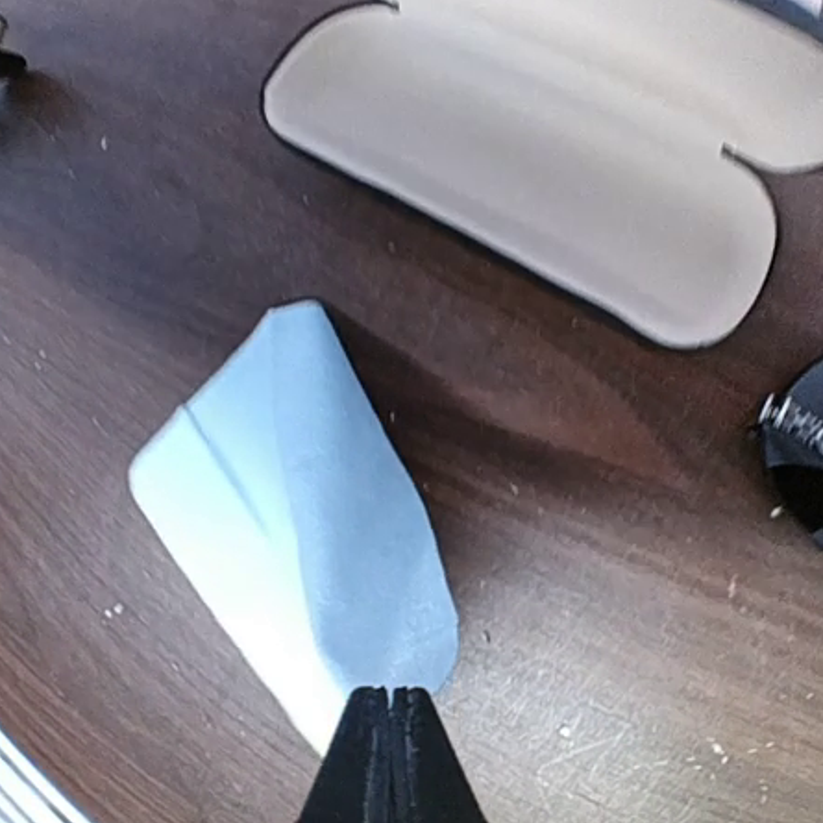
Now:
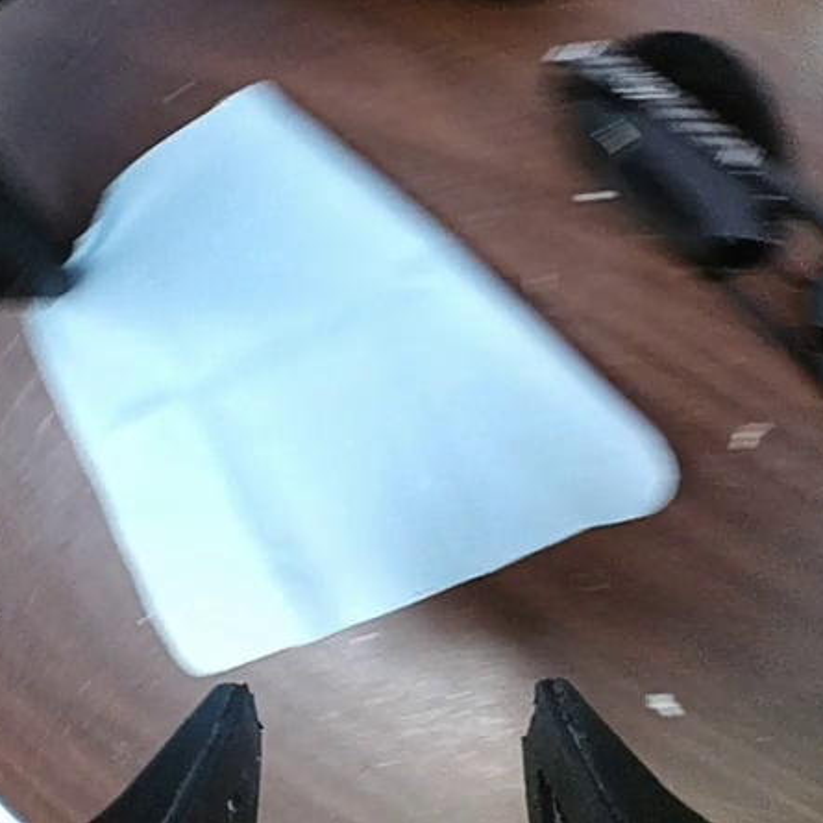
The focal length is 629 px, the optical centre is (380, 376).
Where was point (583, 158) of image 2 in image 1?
[765, 478]
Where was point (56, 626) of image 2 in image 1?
out of view
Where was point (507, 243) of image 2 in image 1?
[705, 559]
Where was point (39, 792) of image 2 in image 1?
out of view
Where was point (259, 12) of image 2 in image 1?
[459, 334]
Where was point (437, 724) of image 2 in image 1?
out of view
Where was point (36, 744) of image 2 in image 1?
out of view
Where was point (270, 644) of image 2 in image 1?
out of view
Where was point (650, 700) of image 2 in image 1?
out of view
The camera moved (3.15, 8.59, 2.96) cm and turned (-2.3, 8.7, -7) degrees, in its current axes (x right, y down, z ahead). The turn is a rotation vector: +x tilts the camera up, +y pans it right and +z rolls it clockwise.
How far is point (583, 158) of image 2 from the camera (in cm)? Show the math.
Same point in image 1: (765, 478)
Lens distortion: too large to triangulate
Depth by eye ≈ 13.9 cm
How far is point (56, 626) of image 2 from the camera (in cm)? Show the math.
Same point in image 1: out of view, so can't triangulate
Depth by eye ≈ 16.1 cm
